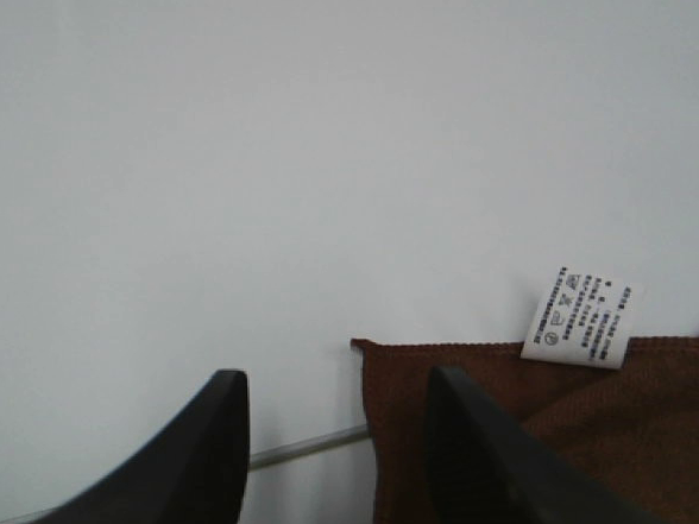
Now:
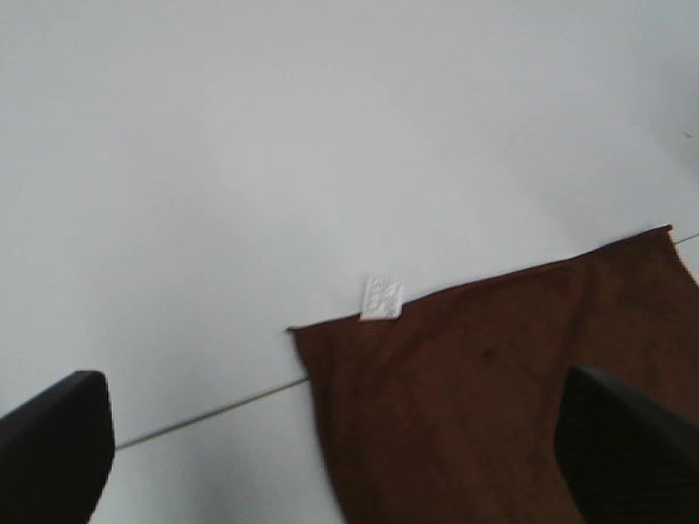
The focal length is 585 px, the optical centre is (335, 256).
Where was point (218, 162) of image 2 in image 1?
[181, 92]
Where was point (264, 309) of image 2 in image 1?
[207, 306]
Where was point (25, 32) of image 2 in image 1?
out of view
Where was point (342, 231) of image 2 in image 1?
[378, 188]
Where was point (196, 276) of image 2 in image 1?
[92, 243]
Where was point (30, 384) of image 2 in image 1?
out of view
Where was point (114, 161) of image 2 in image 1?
[17, 84]
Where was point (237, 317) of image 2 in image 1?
[149, 318]
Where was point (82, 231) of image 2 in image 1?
out of view
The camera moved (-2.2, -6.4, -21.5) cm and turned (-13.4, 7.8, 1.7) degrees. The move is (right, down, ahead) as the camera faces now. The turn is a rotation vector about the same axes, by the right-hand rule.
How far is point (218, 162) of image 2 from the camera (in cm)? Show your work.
Match in image 1: (181, 92)
Lens distortion: small
Without the rotation = (181, 92) rotated by (13.4, -7.8, -1.7) degrees = (62, -76)
Shift in y = -76 - 162 = -238 px
Pixels from centre = -76 - 256 = -332 px
Depth = (focal length * move down - pixels from centre * move ahead) / shift = (585 * (-6.4) - (-332) * (-21.5)) / (-238) = (-3744 - 7138) / (-238) = -10882 / (-238) = 45.7 cm
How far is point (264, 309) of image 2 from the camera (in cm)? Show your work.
Match in image 1: (207, 306)
Lens distortion: small
Without the rotation = (207, 306) rotated by (13.4, -7.8, -1.7) degrees = (118, 173)
Shift in x = 118 - 264 = -146 px
Pixels from centre = 118 - 335 = -217 px
Depth = (focal length * move right - pixels from centre * move ahead) / shift = (585 * (-2.2) - (-217) * (-21.5)) / (-146) = (-1287 - 4665.5) / (-146) = -5952.5 / (-146) = 40.8 cm
